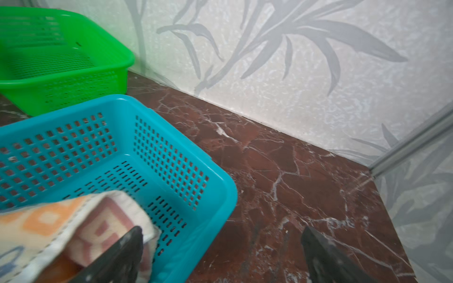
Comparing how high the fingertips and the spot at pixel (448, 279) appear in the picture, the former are higher.
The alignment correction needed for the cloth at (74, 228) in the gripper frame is 12.3 centimetres left and 3.5 centimetres down.
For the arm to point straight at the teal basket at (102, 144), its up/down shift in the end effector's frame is 4.3 centimetres down.
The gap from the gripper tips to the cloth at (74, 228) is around 13.2 centimetres.
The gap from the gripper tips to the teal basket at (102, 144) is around 28.4 centimetres.
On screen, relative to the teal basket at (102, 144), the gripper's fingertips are lower.
